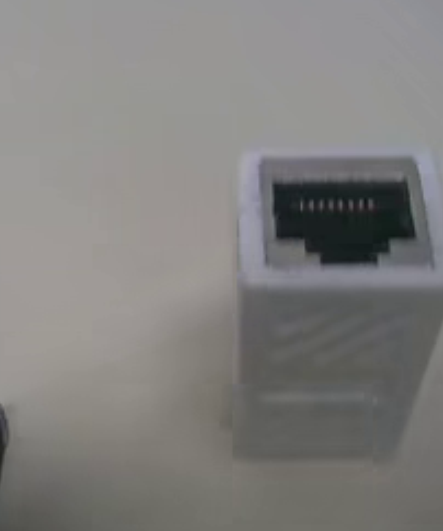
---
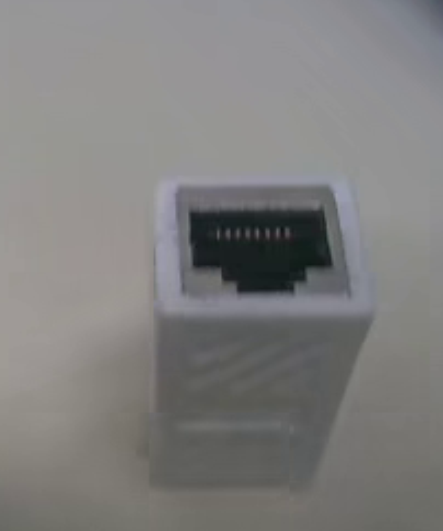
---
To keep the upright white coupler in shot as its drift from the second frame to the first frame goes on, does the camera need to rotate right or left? right
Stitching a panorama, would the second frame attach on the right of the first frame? yes
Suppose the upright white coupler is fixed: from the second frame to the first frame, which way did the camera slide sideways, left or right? left
